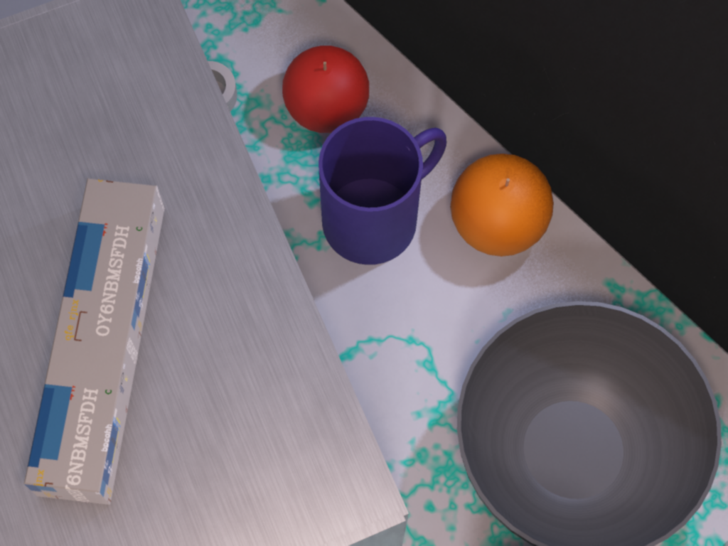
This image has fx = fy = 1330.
Question: Tell me by how much pixel (492, 66) is farther from the camera than the box at (96, 343). (in centimeters)
Answer: In this image, pixel (492, 66) is behind the box at (96, 343) by roughly 55.5 cm.

Question: Roughly how far is the box at (96, 343) from the bowl at (589, 428) in the actual scene in centimeters?
Answer: The distance from the box at (96, 343) to the bowl at (589, 428) is 43.4 cm.

Question: how far is it pixel (565, 441) to the mug at (373, 180)
(in centimeters)
Answer: The Euclidean distance from pixel (565, 441) to the mug at (373, 180) measures 27.3 cm.

Question: i need the depth for the mug at (373, 180)
(in centimeters)
Answer: The camera sees the mug at (373, 180) at a depth of 113.7 cm.

Question: Which one is less deep in the scene, pixel (632, 256) or the bowl at (589, 428)?
Answer: Between pixel (632, 256) and the bowl at (589, 428), the one more in the foreground is the bowl at (589, 428).

Question: Find the depth of pixel (565, 441). (in centimeters)
Answer: The image puts pixel (565, 441) at a depth of 105.6 cm.

